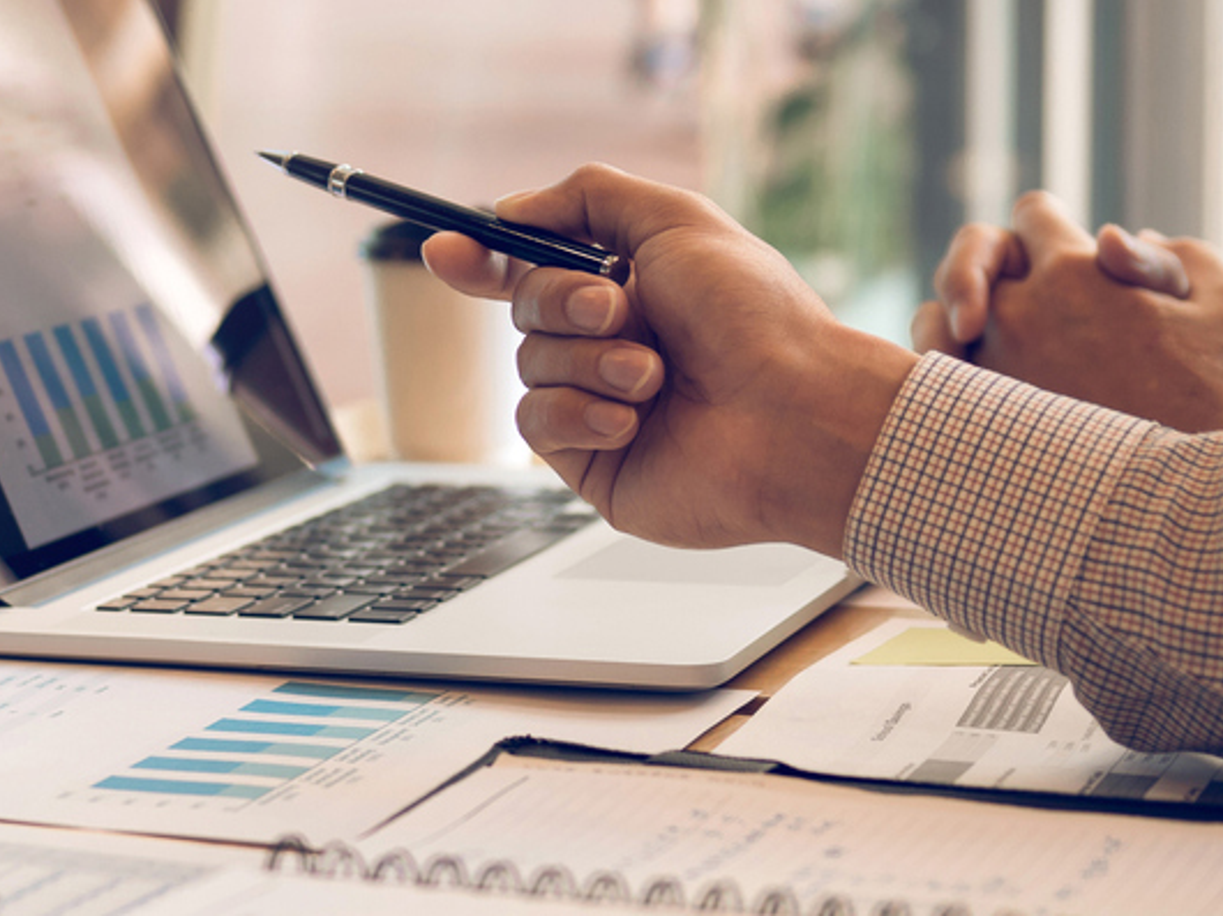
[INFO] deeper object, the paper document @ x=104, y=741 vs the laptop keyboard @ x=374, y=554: The laptop keyboard.
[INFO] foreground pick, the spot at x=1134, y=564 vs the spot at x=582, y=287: The spot at x=1134, y=564.
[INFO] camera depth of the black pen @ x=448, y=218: 745 millimeters.
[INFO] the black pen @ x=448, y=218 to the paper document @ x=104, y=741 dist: 213 millimeters.
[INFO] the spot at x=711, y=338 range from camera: 690 millimeters.
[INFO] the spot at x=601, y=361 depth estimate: 699 millimeters.
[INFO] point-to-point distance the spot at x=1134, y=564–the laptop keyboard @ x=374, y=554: 304 millimeters.
